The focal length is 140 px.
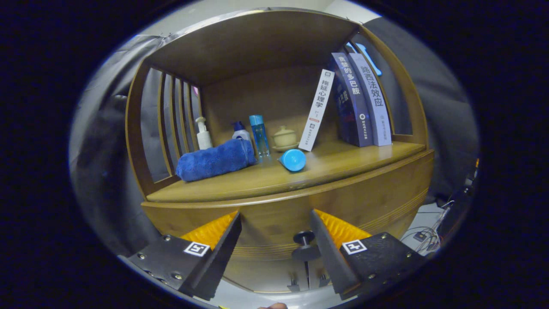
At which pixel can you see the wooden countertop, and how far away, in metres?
(343, 165), 0.175 metres

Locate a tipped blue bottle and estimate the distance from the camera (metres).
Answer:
(293, 160), 0.185 metres

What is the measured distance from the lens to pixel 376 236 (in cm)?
6.5

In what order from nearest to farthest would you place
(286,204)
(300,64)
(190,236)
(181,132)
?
(190,236) < (286,204) < (181,132) < (300,64)

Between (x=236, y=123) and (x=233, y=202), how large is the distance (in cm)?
35.2

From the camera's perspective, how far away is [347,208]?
0.459 feet

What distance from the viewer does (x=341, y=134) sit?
43.5cm

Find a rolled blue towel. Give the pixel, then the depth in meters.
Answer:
[214, 159], 0.248 meters

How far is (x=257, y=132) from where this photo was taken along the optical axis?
0.399m

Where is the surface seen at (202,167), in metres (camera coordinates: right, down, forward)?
(-0.144, 0.016, 0.238)

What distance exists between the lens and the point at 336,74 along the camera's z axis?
0.260 metres

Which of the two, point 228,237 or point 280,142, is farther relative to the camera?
point 280,142

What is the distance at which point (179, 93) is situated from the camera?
0.300 m

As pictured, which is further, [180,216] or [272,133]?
[272,133]

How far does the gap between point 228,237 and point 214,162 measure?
0.187 meters

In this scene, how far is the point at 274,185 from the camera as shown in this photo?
15.7cm

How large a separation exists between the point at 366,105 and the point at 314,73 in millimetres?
333

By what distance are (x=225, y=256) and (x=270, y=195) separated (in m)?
0.089

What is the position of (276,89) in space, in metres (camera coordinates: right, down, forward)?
(-0.006, -0.291, 0.449)

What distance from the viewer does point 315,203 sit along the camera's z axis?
0.138m
